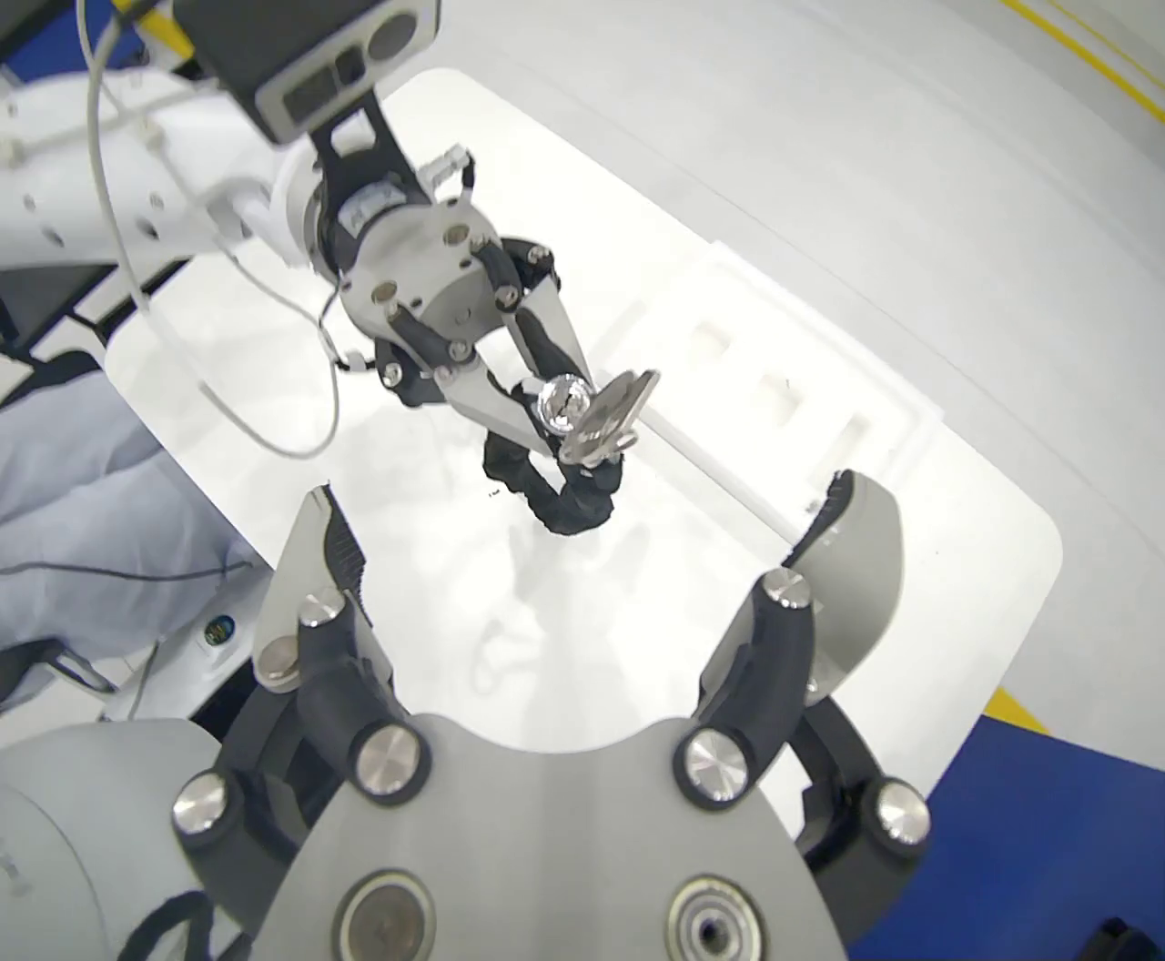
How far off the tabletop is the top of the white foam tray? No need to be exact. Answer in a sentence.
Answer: Measured up from the tabletop, the highest point of the white foam tray is at 0.04 metres.
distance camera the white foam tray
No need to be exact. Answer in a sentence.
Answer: The white foam tray lies at roughly 0.45 metres from the camera.
